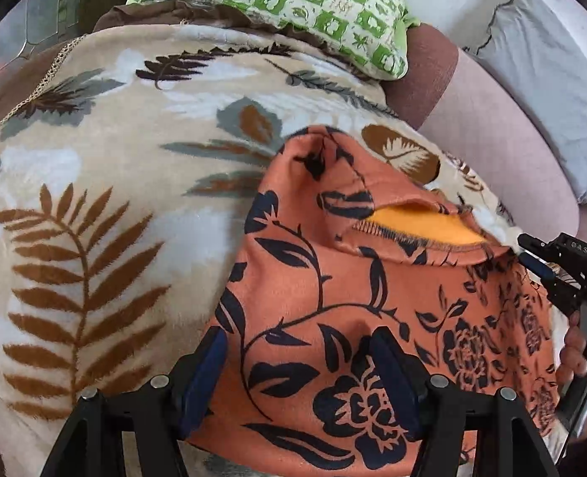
Q: Depth-wise, which is further back, point (321, 139) or the orange floral garment at pixel (340, 310)?
A: point (321, 139)
Q: Can you see whether point (252, 382) or the leaf-patterned blanket at pixel (88, 184) is farther from the camera?
A: the leaf-patterned blanket at pixel (88, 184)
Q: Work out how far point (399, 474) is from the camera's viewpoint. Measure in mm.
A: 82 mm
